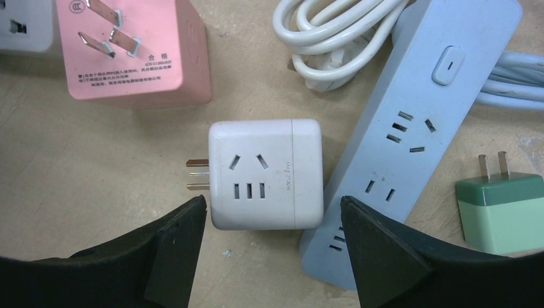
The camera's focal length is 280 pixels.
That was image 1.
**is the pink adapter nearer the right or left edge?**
left

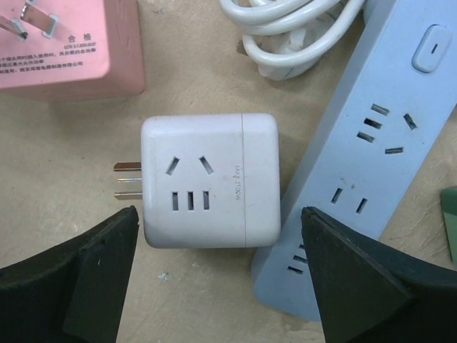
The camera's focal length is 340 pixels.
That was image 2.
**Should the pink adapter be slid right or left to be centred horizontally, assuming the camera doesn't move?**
right

